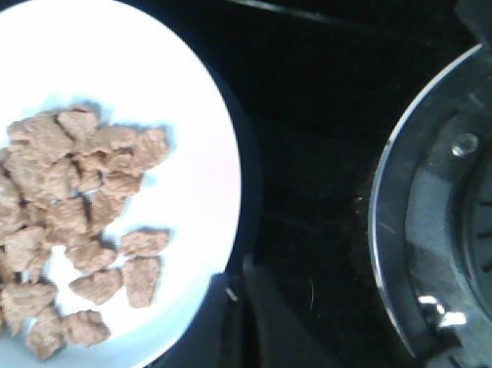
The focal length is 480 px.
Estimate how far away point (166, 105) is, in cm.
23.4
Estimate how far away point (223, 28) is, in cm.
23.7
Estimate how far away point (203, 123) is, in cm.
22.4
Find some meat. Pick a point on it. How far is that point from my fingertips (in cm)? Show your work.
Where the fingertips would meet: pixel (245, 309), depth: about 11.7 cm
Meat: pixel (97, 286), depth: about 23.6 cm
Ahead = object depth - fingertip depth = 23.6 - 11.7 = 11.9 cm
Right of the fingertips: about -6.9 cm
Down from the fingertips: about 2.1 cm
Straight-line distance = sqrt(ahead^2 + right^2 + down^2) = sqrt(11.9^2 + (-6.9)^2 + 2.1^2) = 13.9 cm
